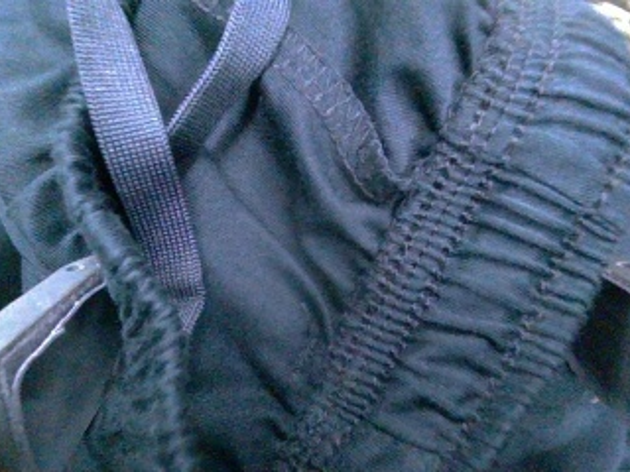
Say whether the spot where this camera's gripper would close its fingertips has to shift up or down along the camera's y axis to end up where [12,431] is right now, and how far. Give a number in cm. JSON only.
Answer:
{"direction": "down", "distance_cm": 1.9}

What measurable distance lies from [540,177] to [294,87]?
0.169 ft

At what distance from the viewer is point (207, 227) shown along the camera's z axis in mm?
89

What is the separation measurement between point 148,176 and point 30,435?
0.164 ft

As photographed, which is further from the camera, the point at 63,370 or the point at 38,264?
the point at 38,264

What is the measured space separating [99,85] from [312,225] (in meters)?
0.053

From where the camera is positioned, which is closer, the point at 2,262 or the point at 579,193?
the point at 579,193

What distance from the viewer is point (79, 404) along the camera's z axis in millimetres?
71

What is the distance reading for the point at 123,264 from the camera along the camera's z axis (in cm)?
7.8

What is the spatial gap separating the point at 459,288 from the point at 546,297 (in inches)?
0.58

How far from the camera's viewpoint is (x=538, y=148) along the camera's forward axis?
0.077 metres

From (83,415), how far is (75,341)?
0.044 feet

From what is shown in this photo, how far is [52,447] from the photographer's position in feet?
0.210

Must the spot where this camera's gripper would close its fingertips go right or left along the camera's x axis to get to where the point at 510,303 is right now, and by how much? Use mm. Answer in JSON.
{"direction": "right", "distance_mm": 29}

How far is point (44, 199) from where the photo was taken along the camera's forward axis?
0.092 metres

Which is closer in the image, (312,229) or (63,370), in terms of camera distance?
(63,370)

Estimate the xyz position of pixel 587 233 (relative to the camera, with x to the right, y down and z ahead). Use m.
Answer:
(0.048, -0.001, 0.077)

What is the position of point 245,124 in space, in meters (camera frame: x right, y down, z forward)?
(-0.015, -0.025, 0.094)

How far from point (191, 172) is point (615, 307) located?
85mm

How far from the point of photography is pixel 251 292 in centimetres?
8.5

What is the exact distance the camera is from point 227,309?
8.6 centimetres

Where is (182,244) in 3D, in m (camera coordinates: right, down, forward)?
(-0.028, 0.002, 0.088)

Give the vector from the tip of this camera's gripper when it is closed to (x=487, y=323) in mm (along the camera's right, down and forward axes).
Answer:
(25, 8, -38)

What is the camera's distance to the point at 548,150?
0.252ft

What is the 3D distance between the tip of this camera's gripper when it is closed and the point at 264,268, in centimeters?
3.2
